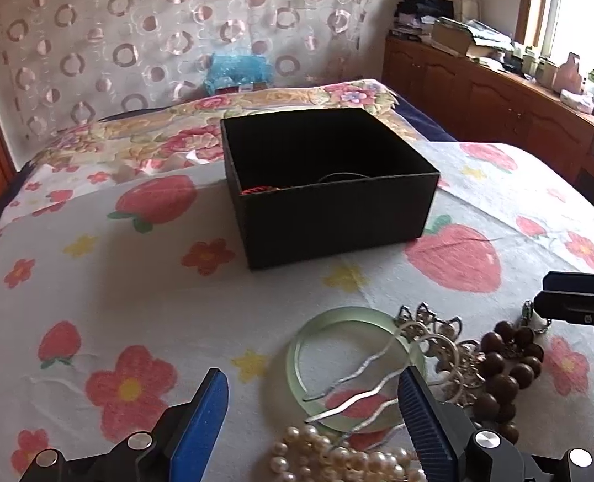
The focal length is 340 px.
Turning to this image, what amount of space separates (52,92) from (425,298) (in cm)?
219.1

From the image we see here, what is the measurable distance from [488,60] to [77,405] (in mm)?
1919

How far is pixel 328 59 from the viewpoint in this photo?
1.935 metres

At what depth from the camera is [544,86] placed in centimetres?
122.1

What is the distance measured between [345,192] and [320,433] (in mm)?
129

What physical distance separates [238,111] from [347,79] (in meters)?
1.178

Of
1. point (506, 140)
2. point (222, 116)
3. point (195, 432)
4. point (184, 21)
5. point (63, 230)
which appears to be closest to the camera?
point (195, 432)

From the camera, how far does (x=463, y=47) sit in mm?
1389

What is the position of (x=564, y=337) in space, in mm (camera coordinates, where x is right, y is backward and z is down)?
(181, -170, 58)

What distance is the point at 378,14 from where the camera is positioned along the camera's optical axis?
181.3cm

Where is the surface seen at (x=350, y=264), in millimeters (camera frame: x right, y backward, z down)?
(35, -219, 15)

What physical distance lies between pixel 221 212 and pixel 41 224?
192 mm

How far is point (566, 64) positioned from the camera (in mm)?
1047

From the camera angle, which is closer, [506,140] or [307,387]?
[307,387]

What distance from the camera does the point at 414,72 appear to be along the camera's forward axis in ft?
5.932

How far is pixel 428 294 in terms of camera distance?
20.0 centimetres

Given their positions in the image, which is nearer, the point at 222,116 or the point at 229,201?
the point at 229,201

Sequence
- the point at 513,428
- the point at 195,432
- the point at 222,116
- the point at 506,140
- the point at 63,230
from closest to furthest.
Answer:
the point at 195,432 < the point at 513,428 < the point at 63,230 < the point at 222,116 < the point at 506,140

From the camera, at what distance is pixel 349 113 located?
0.947ft

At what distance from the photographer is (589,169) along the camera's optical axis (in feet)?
3.019

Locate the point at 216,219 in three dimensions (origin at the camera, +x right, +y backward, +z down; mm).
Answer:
(-62, -256, -17)

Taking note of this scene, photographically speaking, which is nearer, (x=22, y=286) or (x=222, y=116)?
(x=22, y=286)

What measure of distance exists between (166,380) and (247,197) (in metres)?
0.104
